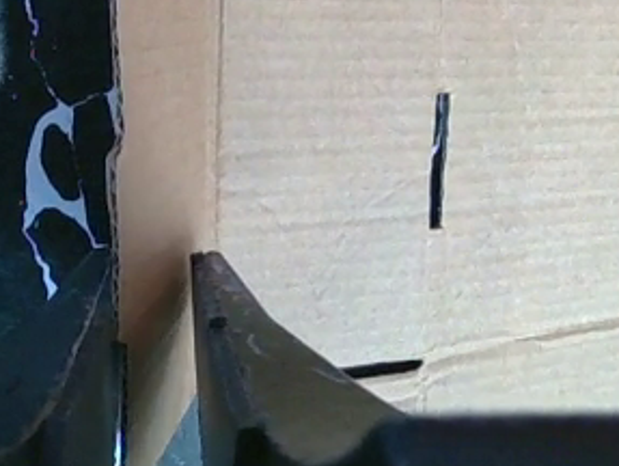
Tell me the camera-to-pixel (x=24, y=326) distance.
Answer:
It's roughly 0.10 meters from the lens.
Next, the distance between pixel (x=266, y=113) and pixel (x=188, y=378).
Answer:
I get 0.06 meters.
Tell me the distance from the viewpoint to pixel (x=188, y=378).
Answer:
Somewhere near 0.17 meters.
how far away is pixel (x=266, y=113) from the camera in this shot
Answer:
About 0.17 meters from the camera.
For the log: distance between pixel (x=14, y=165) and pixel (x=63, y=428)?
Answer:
Looks like 0.08 meters.
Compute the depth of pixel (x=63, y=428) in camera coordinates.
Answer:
Its depth is about 0.08 meters.
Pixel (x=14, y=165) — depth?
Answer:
0.14 meters or so.
